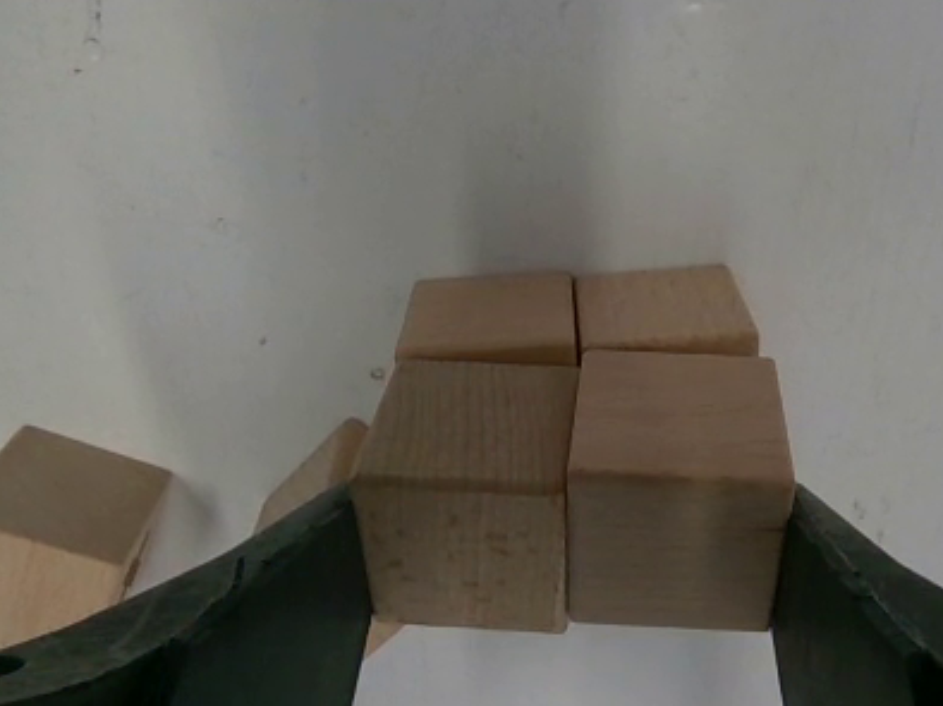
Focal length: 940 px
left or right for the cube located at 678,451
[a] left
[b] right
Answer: b
